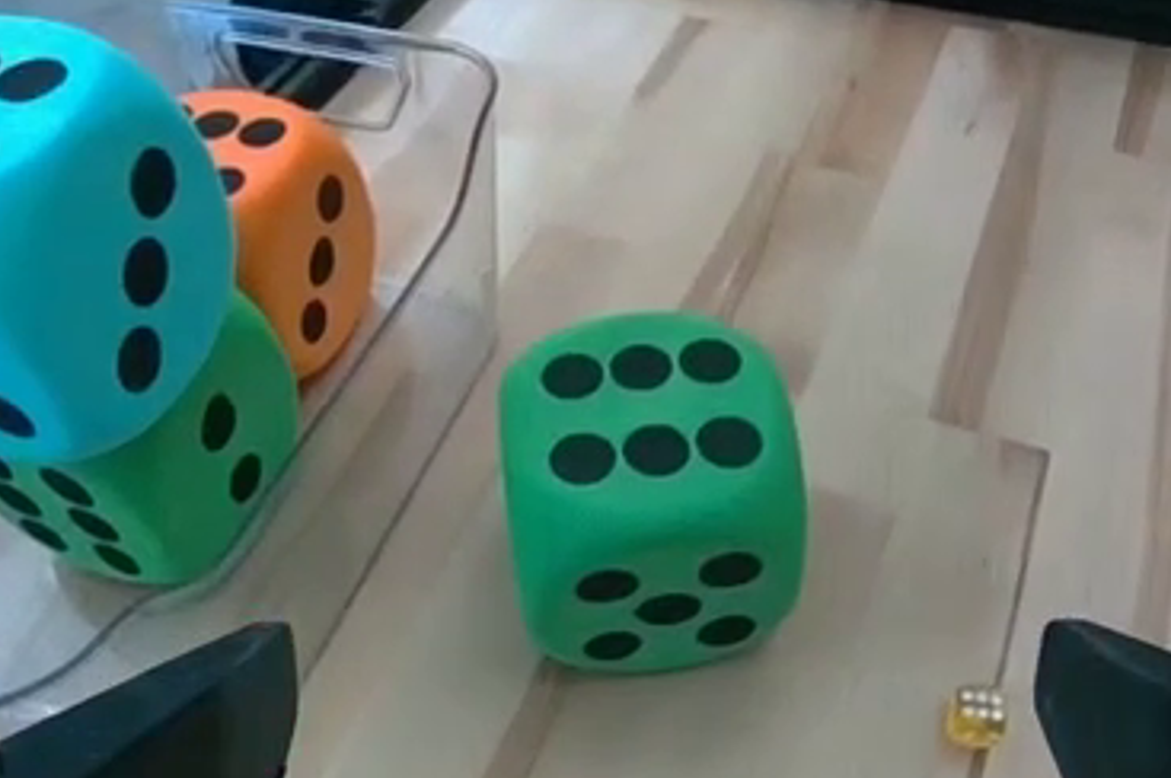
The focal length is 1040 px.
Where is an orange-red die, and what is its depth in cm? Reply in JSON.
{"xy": [291, 176], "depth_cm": 34.5}
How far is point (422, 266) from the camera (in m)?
0.43
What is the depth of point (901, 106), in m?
0.48
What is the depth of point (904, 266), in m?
0.42
